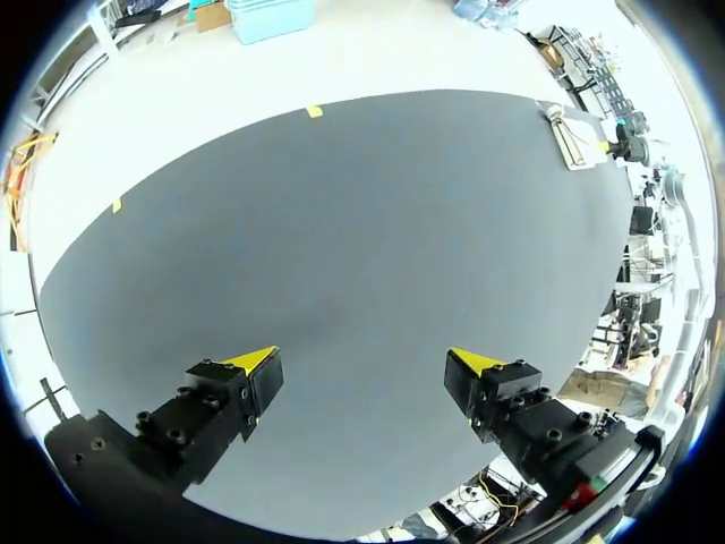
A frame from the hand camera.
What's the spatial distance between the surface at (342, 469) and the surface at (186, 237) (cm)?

35.1

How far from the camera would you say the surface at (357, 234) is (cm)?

25.3

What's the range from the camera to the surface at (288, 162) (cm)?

23.2

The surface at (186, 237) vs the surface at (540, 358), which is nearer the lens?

surface at (186, 237)

